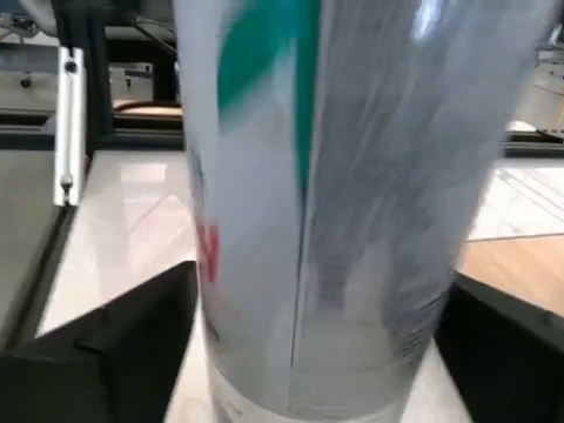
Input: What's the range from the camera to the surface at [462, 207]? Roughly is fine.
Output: 6 cm
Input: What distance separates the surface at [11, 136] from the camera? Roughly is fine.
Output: 39 cm
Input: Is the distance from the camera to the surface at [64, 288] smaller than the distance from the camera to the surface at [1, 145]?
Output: Yes
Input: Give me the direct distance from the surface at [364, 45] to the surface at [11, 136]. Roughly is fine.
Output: 46 cm
